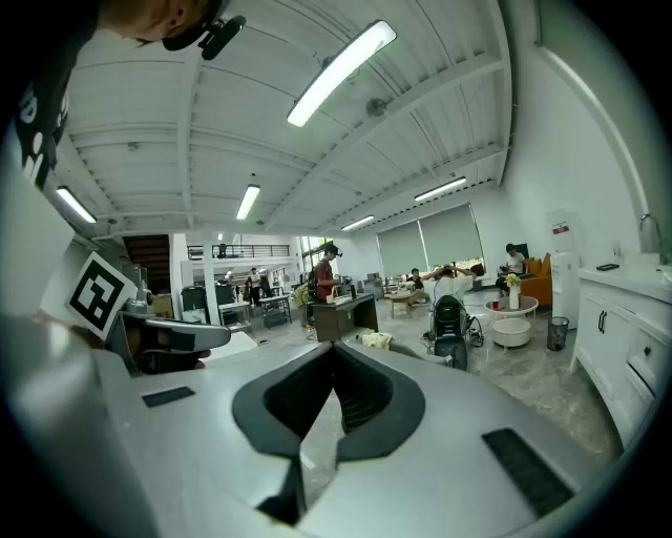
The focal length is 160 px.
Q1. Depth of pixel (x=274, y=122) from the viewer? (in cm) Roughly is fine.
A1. The camera is 138 centimeters from pixel (x=274, y=122).

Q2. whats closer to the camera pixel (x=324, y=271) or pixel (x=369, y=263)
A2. Pixel (x=324, y=271) is the nearer one.

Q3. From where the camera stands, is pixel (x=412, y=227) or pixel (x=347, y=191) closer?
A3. Pixel (x=347, y=191) is in front.

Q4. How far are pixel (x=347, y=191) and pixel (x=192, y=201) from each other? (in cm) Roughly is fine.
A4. Looks like 315 centimeters.

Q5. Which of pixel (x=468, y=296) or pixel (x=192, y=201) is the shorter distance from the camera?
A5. Pretty sure it's pixel (x=192, y=201).

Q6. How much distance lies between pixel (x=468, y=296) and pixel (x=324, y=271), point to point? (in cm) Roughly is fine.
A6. It's about 363 centimeters.

